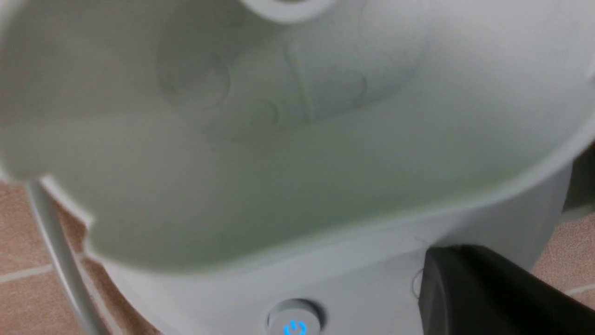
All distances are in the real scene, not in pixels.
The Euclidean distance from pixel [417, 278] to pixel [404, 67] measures 6 centimetres.
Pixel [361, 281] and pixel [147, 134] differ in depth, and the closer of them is pixel [147, 134].
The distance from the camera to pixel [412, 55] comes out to 10 centimetres.
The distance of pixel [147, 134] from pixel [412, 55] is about 6 centimetres.
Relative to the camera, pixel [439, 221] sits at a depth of 12 centimetres.
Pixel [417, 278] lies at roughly 12 centimetres from the camera.
